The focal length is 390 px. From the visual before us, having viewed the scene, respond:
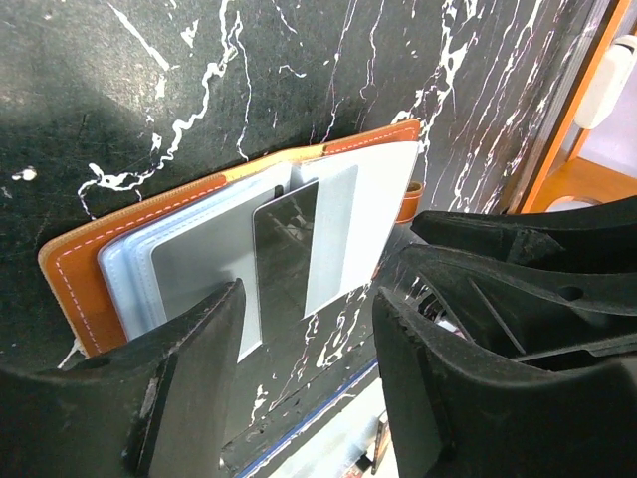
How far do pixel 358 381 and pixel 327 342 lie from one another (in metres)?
0.155

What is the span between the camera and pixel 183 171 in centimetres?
12.0

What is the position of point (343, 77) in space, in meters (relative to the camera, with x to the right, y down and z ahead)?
(0.013, -0.064, 0.151)

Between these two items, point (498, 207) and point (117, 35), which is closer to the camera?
point (117, 35)

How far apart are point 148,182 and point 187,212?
1.4 cm

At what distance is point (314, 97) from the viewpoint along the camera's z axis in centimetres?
14.5

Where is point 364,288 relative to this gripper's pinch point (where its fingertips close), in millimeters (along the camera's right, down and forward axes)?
(42, 16, 144)

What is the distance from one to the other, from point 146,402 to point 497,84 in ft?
0.975

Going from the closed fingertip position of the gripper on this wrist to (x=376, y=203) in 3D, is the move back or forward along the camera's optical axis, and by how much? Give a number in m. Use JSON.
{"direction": "forward", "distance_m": 0.040}

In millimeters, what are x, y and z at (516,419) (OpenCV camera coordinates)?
(27, 23, 50)

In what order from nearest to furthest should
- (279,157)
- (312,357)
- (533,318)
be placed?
1. (279,157)
2. (533,318)
3. (312,357)

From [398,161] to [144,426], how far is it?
0.152 metres

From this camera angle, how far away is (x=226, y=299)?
0.412 ft

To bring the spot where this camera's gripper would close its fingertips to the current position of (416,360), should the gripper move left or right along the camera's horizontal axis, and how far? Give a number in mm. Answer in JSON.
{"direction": "right", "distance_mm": 25}

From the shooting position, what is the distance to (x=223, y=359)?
11.9cm

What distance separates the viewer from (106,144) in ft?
0.324

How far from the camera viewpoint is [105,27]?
8.5 cm

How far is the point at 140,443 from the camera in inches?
2.55

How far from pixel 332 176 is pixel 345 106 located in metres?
0.032

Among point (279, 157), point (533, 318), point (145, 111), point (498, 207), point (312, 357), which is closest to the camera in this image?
point (145, 111)

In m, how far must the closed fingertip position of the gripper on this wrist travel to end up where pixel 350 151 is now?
0.059

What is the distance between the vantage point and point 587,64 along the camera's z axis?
366mm

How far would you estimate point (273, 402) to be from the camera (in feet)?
0.917

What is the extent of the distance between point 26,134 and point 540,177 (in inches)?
20.38

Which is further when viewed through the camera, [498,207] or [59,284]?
[498,207]

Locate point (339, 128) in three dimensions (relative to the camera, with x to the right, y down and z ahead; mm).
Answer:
(12, -48, 167)

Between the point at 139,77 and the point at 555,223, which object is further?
the point at 555,223
